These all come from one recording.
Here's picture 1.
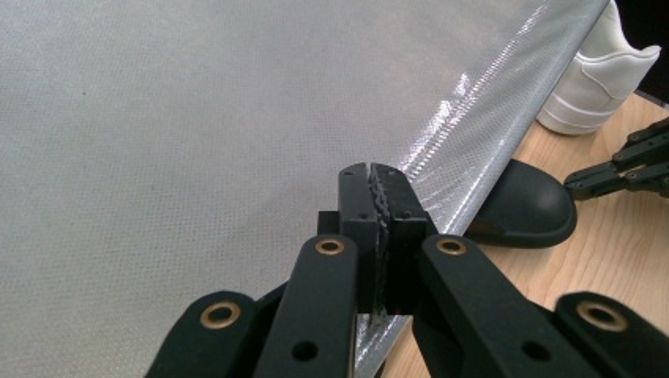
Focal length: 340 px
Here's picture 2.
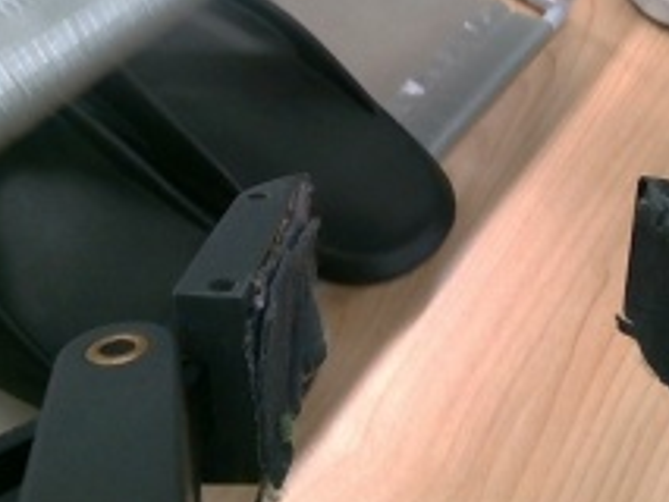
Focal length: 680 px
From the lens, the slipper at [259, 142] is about 31.0 centimetres away.
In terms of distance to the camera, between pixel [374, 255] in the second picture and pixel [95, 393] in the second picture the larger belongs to pixel [374, 255] in the second picture.
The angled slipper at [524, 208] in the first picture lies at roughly 29.3 centimetres from the camera.
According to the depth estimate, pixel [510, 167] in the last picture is 35.4 centimetres from the camera.
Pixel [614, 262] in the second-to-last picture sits 32.2 centimetres from the camera.
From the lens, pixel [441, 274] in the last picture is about 32.1 centimetres away.
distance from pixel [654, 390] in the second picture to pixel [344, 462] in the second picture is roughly 14.1 centimetres
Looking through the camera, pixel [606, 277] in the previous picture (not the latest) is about 31.4 centimetres away.
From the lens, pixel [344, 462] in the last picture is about 27.6 centimetres away.
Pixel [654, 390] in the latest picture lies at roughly 29.3 centimetres from the camera.
